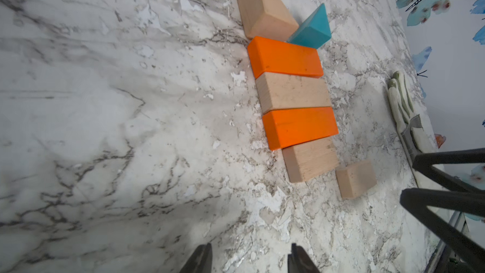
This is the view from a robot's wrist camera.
Distance, please: fingertips to the tan wooden triangle @ (264, 11). (Unit: mm) No need to be exact. Spell it out.
One hundred fifty-six millimetres.
Does the end effector need a leftward or rightward shift to align with the teal wooden triangle @ (312, 28)?
Right.
Looking through the gripper camera, what's the vertical distance between the gripper's aim line and the teal wooden triangle @ (312, 28) in mm? No need to be exact. Spell it out.
Up by one hundred four millimetres.
